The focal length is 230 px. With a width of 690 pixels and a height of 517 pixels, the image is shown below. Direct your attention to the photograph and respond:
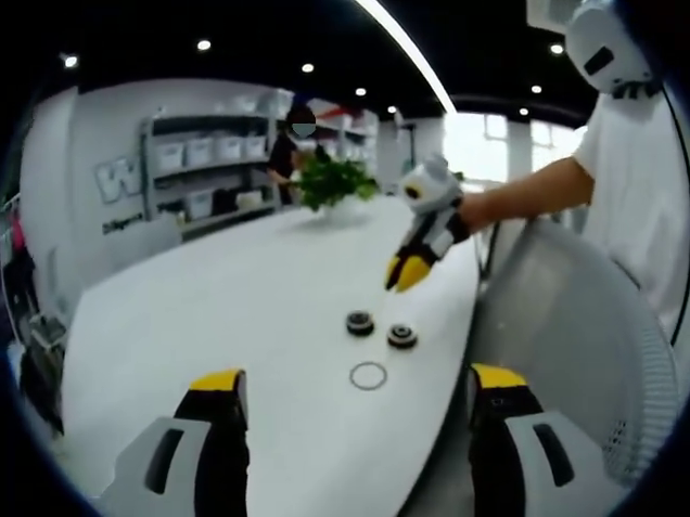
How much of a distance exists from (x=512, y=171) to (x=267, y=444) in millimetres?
5418

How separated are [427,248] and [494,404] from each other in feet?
0.74

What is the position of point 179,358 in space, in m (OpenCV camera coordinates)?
(-0.261, 0.153, 0.269)

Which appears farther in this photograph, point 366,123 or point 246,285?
point 366,123

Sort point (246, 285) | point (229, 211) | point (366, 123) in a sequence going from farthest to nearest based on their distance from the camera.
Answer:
point (366, 123)
point (229, 211)
point (246, 285)

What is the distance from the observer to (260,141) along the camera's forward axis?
2.25 metres

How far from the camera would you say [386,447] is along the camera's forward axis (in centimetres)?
16.2

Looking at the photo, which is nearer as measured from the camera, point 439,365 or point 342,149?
point 439,365

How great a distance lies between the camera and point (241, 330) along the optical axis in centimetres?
34.5

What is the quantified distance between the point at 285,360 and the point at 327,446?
138 millimetres

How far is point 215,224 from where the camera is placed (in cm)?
247.1

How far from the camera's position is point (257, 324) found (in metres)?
0.36

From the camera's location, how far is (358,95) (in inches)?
157.10

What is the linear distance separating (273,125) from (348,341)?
2.74 meters

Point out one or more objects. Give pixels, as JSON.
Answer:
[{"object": "ring", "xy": [368, 375]}]

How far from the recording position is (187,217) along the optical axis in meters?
2.04

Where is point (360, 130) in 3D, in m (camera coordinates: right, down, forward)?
(0.285, -2.456, 3.947)

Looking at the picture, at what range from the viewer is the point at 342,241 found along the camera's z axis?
0.78 meters
